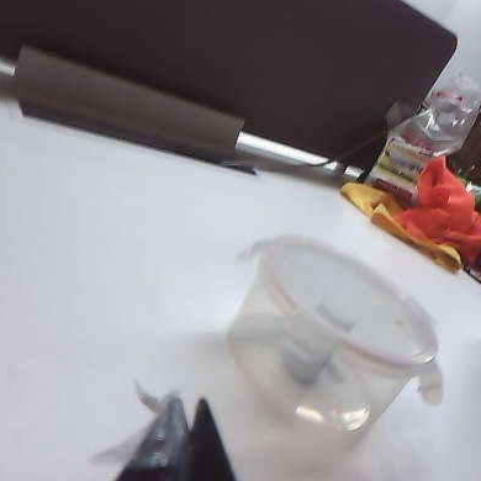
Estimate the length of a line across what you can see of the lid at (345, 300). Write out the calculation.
Physical size ≈ 15.0 cm
Edges: (266, 252), (434, 355)
Size in the image = √((434 − 266)² + (355 − 252)²) = 197 px
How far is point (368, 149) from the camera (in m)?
1.15
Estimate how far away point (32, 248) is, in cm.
45.4
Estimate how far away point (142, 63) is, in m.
0.83
